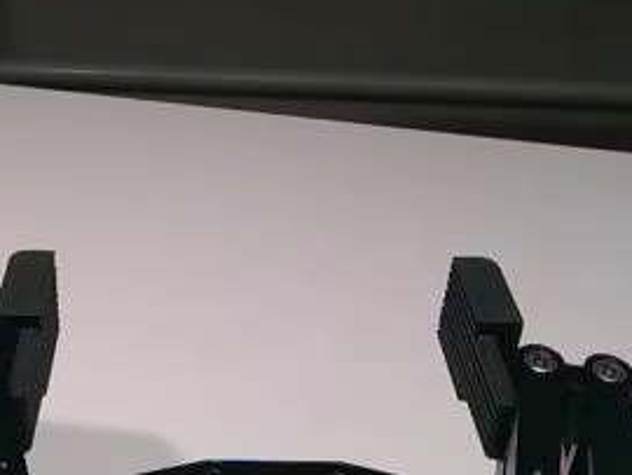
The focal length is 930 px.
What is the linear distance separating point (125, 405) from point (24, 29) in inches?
29.27

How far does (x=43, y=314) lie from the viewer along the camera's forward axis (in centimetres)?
15.3

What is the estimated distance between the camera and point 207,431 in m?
0.292

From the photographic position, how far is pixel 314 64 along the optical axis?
3.188 feet

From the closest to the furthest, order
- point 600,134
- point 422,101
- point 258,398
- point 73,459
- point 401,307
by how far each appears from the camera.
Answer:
point 73,459, point 258,398, point 401,307, point 422,101, point 600,134

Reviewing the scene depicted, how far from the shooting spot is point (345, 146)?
44.3 cm

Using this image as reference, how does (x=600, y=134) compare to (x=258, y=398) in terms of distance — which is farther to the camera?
(x=600, y=134)

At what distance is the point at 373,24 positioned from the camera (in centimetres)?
94.5

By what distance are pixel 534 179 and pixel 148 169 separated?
0.174m

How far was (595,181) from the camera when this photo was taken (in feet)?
1.412

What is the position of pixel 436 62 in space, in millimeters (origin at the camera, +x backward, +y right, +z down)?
(-973, 123, -183)

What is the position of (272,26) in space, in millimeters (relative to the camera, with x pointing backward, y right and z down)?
(-944, -45, -218)

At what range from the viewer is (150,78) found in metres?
0.771

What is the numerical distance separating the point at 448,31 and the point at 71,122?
58.6cm

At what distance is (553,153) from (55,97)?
249mm

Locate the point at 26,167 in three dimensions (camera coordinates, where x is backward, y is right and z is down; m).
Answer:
(-0.409, -0.132, -0.032)

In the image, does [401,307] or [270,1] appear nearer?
[401,307]

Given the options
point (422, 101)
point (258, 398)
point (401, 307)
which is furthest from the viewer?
point (422, 101)

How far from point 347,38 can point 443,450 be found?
2.335ft

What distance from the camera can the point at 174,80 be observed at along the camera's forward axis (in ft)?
2.534

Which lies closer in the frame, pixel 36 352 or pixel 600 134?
pixel 36 352

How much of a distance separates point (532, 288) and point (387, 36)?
0.631 metres

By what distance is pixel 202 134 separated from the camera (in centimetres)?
44.3
